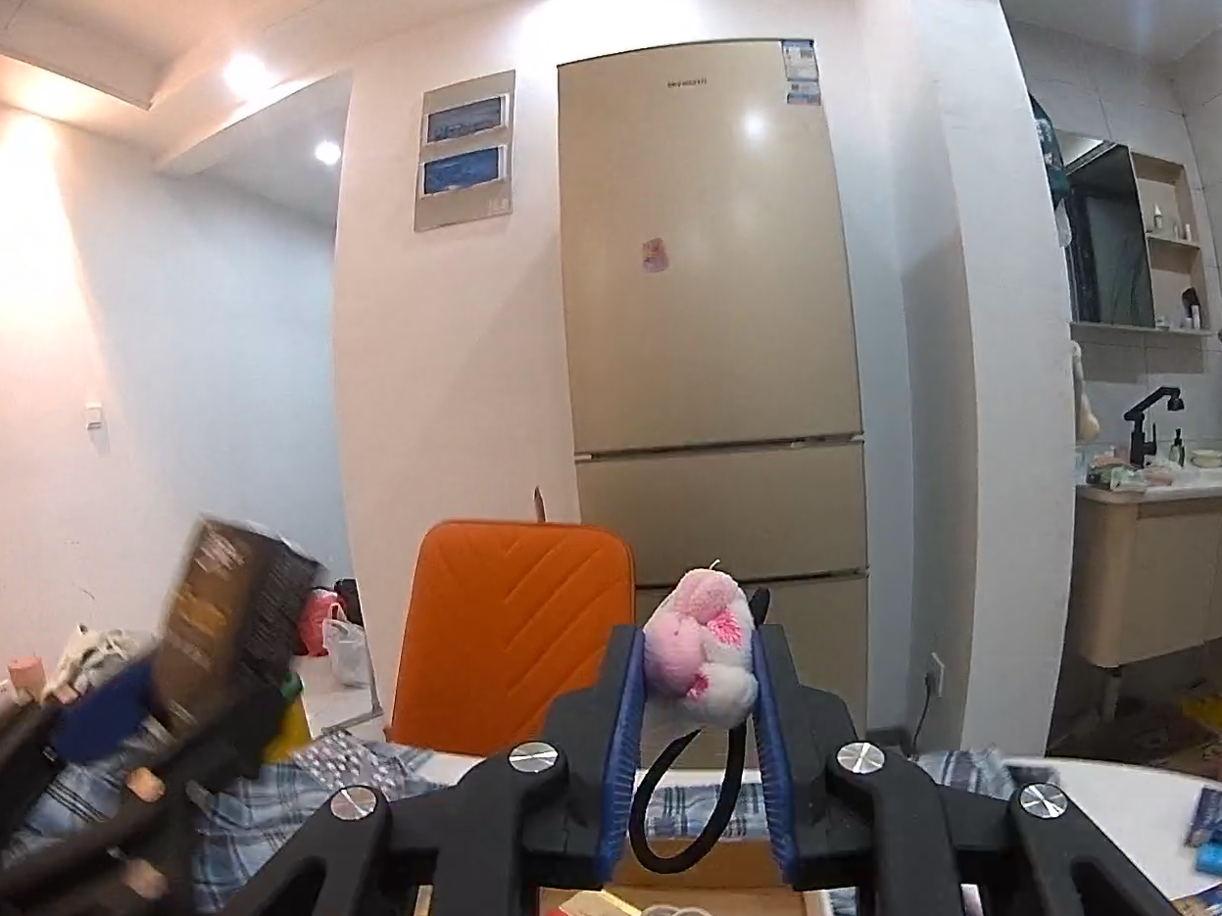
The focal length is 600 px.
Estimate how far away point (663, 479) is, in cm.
107.3
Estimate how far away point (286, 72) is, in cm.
147.4
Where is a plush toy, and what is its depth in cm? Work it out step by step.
Pixel: (702, 628)
Edge pixels: (645, 651), (751, 646)
Apparent size = sqrt((751 - 645)**2 + (651 - 646)**2) = 106 px
Actual size ~ 2.1 cm
Depth = focal length * actual size / apparent size = 600 * 2.1 / 106 = 11.9 cm
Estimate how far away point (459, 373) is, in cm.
159.9
